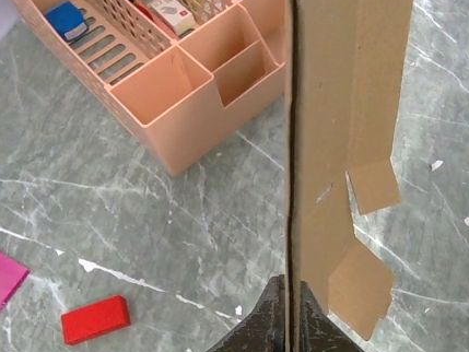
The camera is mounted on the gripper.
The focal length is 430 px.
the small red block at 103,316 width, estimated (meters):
0.030
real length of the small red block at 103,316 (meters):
0.062
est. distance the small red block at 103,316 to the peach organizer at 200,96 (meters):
0.226
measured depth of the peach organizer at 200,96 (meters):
0.408
